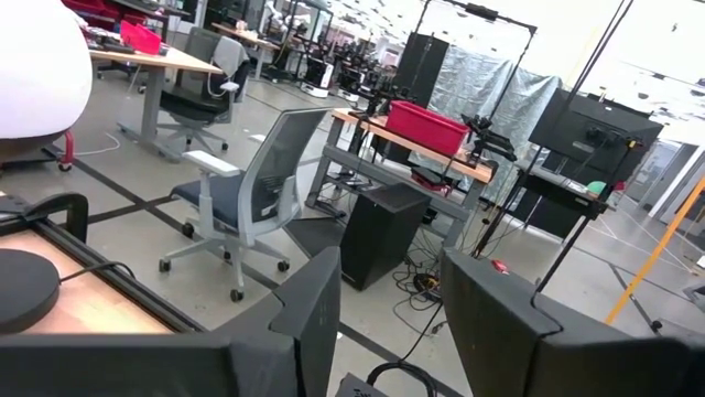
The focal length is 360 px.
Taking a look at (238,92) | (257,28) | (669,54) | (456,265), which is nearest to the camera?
(456,265)

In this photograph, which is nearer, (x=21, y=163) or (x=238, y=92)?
(x=21, y=163)

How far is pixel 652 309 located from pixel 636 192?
2.315 m

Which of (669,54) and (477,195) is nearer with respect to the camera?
(477,195)

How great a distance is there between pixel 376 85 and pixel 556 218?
3157 mm

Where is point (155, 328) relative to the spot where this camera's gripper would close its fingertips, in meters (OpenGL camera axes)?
(-0.283, -0.156, -0.375)

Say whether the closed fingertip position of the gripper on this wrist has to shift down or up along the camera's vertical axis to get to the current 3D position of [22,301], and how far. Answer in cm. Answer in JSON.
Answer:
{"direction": "down", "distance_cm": 10.3}

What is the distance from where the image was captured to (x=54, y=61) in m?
0.329

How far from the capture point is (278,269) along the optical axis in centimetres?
196.2

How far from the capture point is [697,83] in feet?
11.774

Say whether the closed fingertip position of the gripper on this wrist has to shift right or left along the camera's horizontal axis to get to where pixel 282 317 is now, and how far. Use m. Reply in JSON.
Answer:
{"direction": "left", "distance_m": 0.023}

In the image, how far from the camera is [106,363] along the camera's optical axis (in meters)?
0.035

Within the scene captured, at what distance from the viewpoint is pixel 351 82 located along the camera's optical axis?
16.187 ft

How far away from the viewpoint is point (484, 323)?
0.076 m

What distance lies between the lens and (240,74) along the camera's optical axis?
3.066 metres

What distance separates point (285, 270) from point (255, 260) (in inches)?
7.05

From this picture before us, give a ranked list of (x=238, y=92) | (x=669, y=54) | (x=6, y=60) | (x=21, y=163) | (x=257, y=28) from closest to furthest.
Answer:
(x=6, y=60)
(x=21, y=163)
(x=238, y=92)
(x=669, y=54)
(x=257, y=28)

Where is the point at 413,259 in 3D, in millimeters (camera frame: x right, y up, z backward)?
(462, -450, -2740)

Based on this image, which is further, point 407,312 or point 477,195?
point 477,195

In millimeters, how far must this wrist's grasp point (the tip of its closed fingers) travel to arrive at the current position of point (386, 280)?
2329

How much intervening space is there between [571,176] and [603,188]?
230 mm

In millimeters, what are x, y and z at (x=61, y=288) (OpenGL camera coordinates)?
(-407, -121, -487)

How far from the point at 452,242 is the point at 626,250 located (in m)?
4.190

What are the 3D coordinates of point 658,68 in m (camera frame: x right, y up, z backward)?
(3.182, 1.384, -3.663)

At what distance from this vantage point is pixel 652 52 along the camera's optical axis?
11.951ft

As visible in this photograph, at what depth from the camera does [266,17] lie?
5.125m

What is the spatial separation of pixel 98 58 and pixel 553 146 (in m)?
2.706
